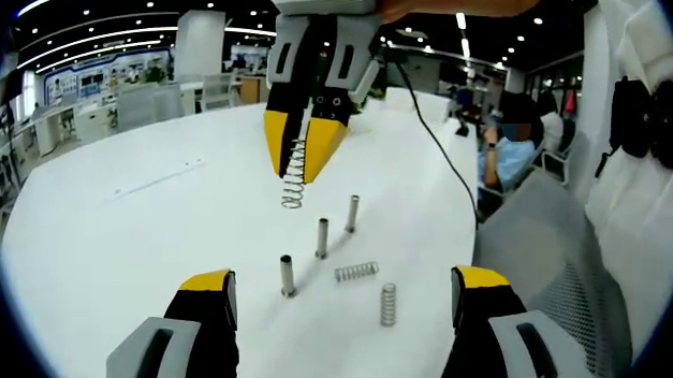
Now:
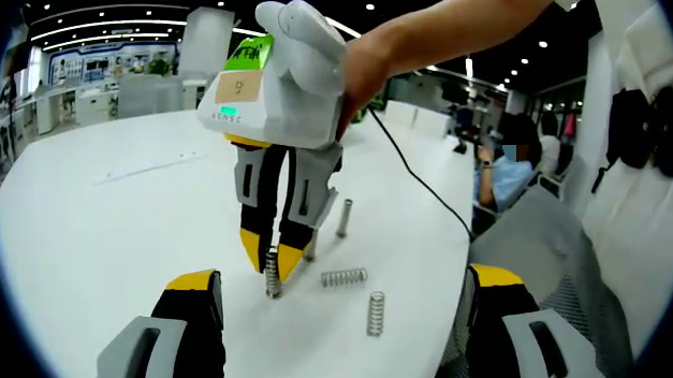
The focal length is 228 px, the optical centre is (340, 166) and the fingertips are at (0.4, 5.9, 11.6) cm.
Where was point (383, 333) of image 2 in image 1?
[396, 323]
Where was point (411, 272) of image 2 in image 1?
[421, 262]
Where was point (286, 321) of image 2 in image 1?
[300, 318]
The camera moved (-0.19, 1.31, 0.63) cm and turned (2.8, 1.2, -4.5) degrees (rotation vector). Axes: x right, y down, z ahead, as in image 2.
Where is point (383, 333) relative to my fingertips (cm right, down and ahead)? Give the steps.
Same point in image 1: (396, 323)
Lens distortion: large, but it mostly cancels out here
Without the rotation = (396, 323) rotated by (-2.8, -1.2, 4.5) degrees = (380, 343)
Disparity in y = 343 - 333 = 10 px
Pixels from centre = 343 - 166 = 177 px
Depth = (focal length × move down - pixels from centre × move ahead) / disparity = (228 × 1.31 - 177 × 0.63) / 10 = (298.68 - 111.51) / 10 = 187.17 / 10 = 18.7 cm
Right of the camera ≈ 4.4 cm
Down from the camera ≈ 17.3 cm
Offset = (right, down, depth) - fingertips = (4.4, 17.3, 18.7) - (0.4, 5.9, 11.6) = (4.0, 11.4, 7.1) cm
Is that point where the fingertips would close? no
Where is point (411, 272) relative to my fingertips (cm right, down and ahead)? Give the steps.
Same point in image 1: (421, 262)
Lens distortion: too large to triangulate
Depth ≈ 27.5 cm
Right of the camera ≈ 9.6 cm
Down from the camera ≈ 14.4 cm
Offset = (right, down, depth) - fingertips = (9.6, 14.4, 27.5) - (0.4, 5.9, 11.6) = (9.2, 8.5, 15.9) cm
Is that point where the fingertips would close? no
